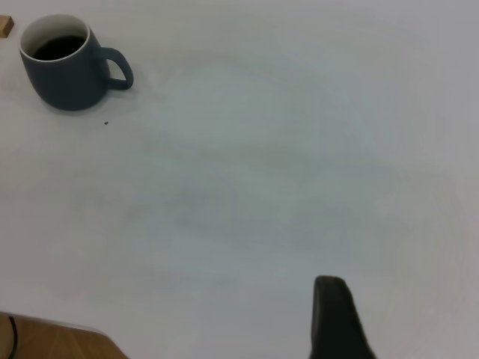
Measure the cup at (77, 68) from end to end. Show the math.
Physical size ≈ 11.9 cm
Edges: (52, 15), (94, 104)
Size in pixels = √((94 - 52)² + (104 - 15)²) = 98 px
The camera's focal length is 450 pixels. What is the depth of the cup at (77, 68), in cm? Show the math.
Depth = focal length · physical size / size in pixels = 450 · 11.9 / 98 = 54.6 cm
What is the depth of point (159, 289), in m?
0.476
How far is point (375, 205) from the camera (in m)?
0.531
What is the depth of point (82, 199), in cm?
52.7
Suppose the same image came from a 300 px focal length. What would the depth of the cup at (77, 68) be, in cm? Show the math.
Depth = focal length · physical size / size in pixels = 300 · 11.9 / 98 = 36.4 cm
